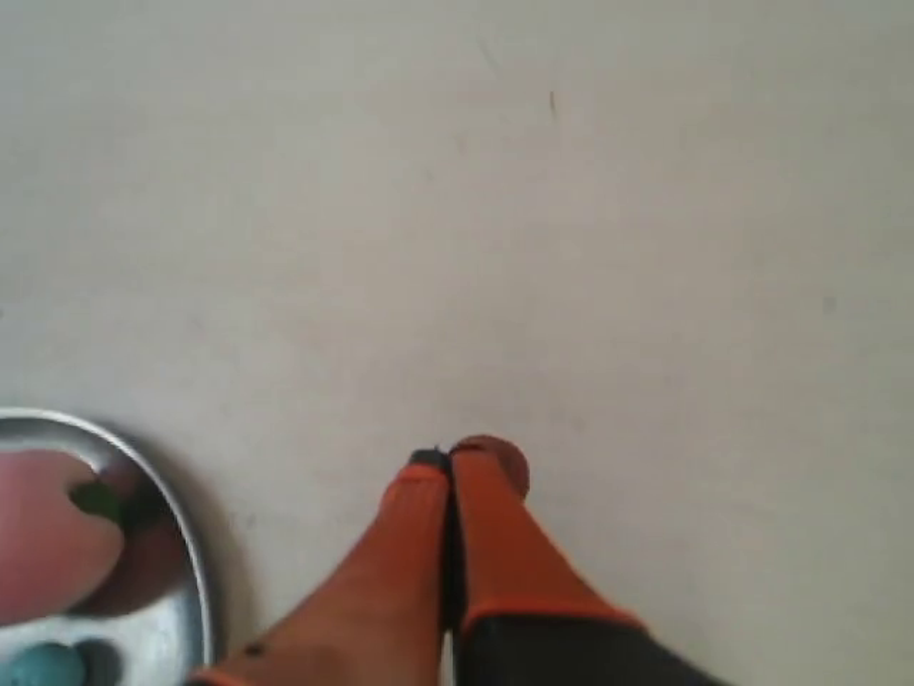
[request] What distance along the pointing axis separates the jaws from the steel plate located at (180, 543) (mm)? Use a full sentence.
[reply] Looking down the gripper's axis, the fingertips are behind the steel plate located at (180, 543) by 186 millimeters.
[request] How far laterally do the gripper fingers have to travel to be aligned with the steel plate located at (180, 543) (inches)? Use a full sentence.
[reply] Measured left/right from the fingertips, the steel plate located at (180, 543) sits 5.2 inches to the left.
